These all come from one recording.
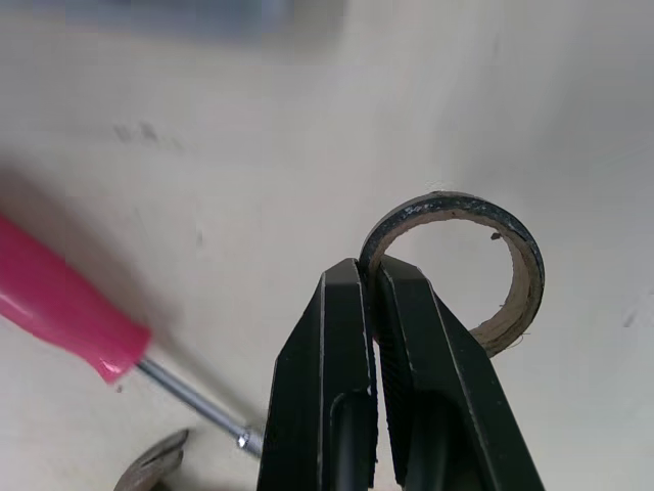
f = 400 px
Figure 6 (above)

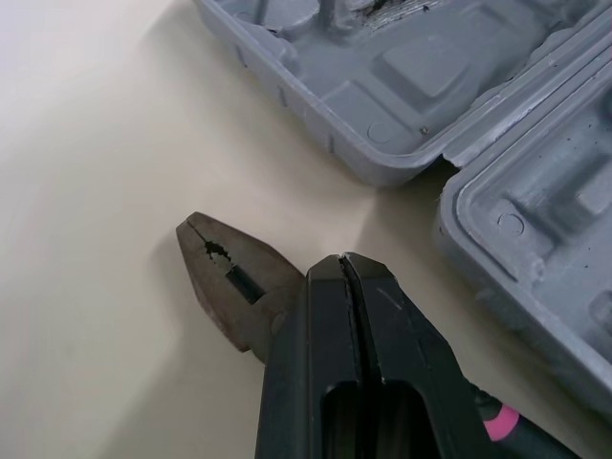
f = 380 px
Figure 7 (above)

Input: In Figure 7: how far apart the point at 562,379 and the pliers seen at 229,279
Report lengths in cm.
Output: I get 8.8cm.
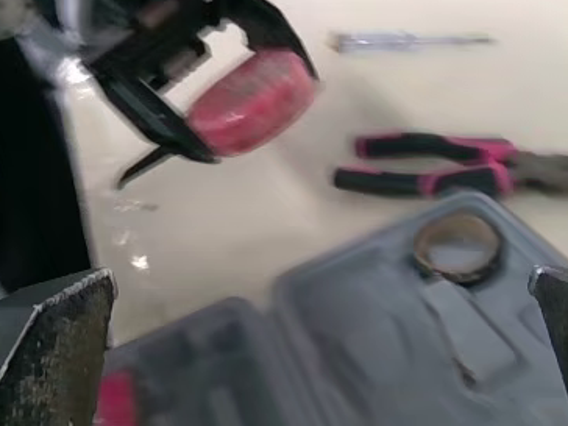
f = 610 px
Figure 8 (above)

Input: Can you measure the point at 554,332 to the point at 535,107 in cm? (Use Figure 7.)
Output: Around 6.7cm.
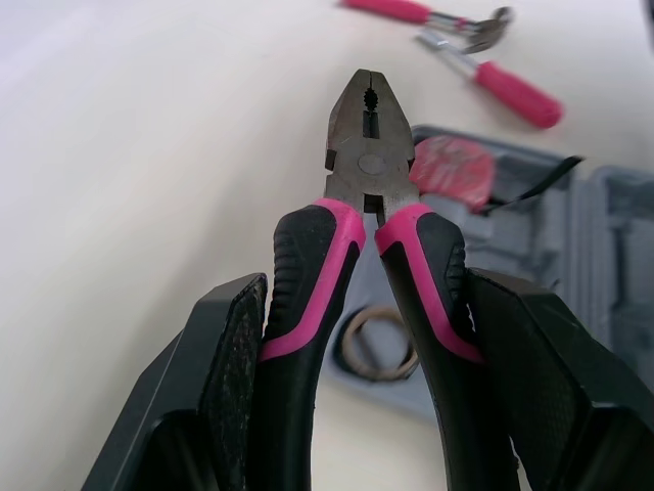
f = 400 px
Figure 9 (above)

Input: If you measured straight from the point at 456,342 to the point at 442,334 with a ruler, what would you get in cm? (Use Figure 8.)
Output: ~0.7cm
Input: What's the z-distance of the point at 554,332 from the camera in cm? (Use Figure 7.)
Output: Close to 8.7cm.
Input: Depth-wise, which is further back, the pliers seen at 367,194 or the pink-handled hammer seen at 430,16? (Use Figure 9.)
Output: It would be the pink-handled hammer.
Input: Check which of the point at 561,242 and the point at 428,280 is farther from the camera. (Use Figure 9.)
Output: It's the point at 561,242.
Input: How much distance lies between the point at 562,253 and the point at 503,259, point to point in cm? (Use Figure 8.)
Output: That's roughly 2.7cm.
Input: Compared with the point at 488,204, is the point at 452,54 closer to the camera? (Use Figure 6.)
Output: No
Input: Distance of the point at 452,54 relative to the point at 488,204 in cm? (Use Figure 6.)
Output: My estimate is 7.0cm.
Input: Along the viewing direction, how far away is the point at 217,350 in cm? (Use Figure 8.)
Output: It's roughly 28.2cm from the lens.
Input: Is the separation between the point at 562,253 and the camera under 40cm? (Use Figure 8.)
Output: Yes
